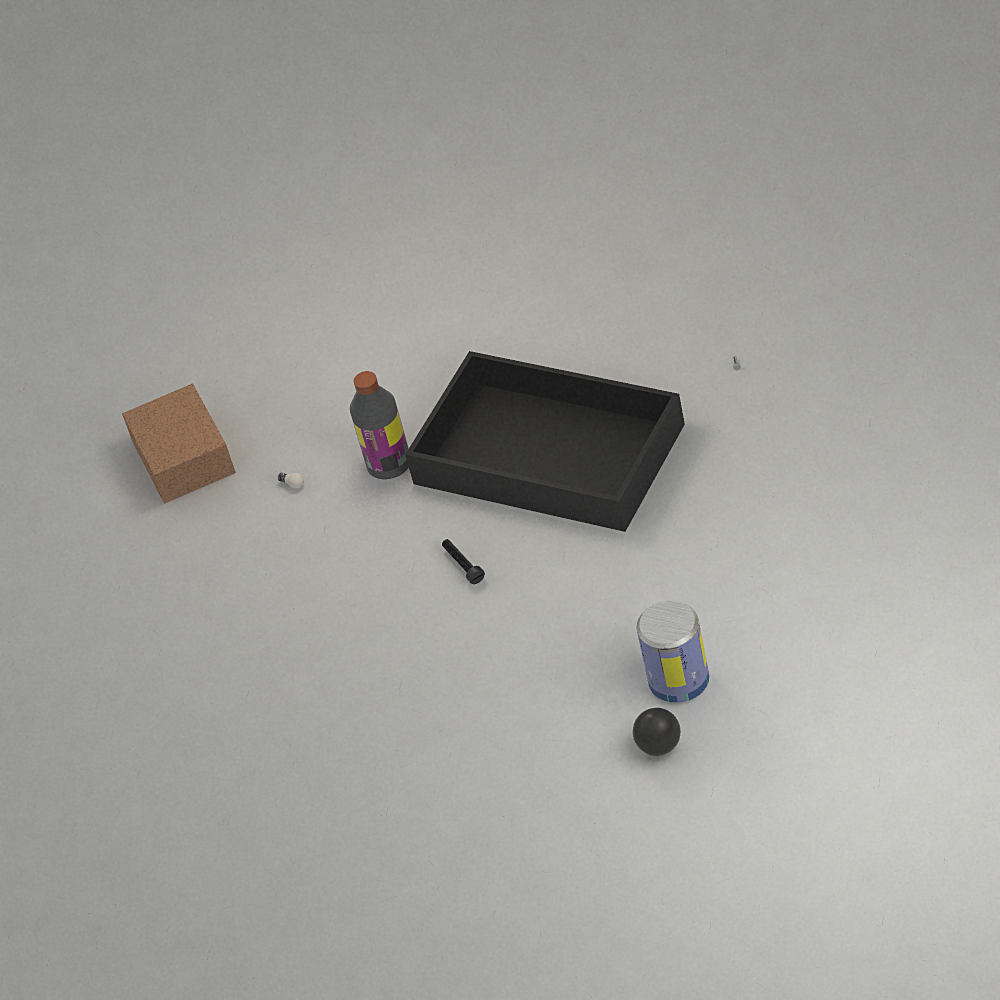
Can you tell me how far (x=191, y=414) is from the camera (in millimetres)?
4183

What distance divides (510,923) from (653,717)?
0.30 meters

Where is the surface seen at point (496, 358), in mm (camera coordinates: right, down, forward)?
(-5, -187, 4154)

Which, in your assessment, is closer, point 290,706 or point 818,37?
point 290,706

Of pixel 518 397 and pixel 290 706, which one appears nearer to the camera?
pixel 290 706

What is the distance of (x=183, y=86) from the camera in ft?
15.63

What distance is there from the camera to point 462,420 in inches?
163.88

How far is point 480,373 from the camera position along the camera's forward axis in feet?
13.73

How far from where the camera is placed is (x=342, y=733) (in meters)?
3.83

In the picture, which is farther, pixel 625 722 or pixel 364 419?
pixel 364 419

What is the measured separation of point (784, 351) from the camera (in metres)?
4.15

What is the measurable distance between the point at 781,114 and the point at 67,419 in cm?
109.7

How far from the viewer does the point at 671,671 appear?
372.6 centimetres

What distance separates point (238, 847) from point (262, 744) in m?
0.15

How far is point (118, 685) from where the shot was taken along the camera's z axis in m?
3.95

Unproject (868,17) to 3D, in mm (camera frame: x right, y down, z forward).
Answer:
(537, -703, 4592)

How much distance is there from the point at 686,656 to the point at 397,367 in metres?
0.75
